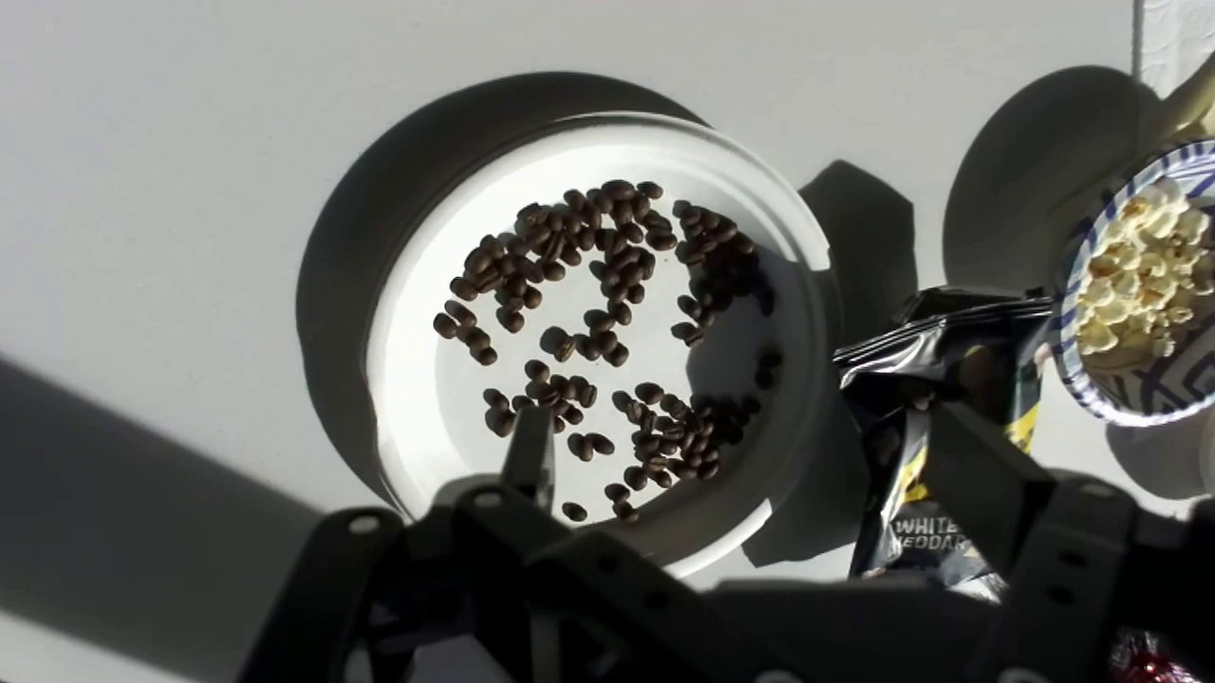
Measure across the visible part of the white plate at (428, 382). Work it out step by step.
Real span ~ 18.2 cm
Opposite edges: (572, 500), (656, 116)
Span in the image = sqrt((656 - 572)**2 + (500 - 116)**2) = 393 px
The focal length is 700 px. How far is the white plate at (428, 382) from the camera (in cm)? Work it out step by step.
Distance from the camera = focal length * real span / span in the image = 700 * 18.2 / 393 = 32.4 cm
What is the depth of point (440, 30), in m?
0.272
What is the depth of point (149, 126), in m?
0.259
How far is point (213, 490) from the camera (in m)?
0.300
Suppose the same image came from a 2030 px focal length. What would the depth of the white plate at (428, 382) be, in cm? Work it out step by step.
Distance from the camera = focal length * real span / span in the image = 2030 * 18.2 / 393 = 94.0 cm
